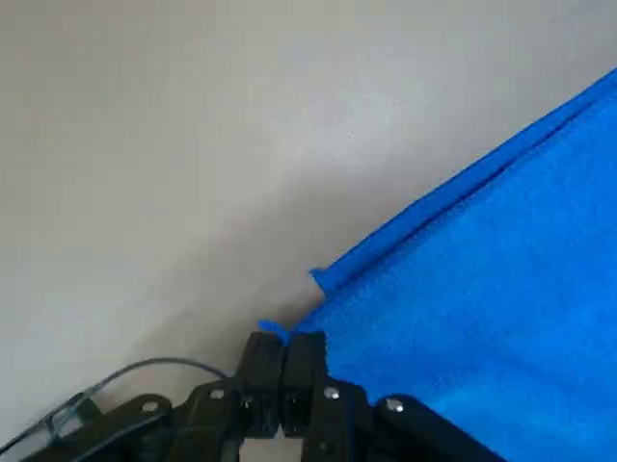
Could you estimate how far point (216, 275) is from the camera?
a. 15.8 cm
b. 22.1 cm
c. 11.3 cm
b
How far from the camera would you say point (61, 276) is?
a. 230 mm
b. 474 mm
a
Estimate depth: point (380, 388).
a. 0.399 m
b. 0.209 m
b
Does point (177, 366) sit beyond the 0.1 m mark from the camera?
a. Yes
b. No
a
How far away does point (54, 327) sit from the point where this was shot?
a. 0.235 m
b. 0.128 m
a
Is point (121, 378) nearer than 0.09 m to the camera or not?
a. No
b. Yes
a
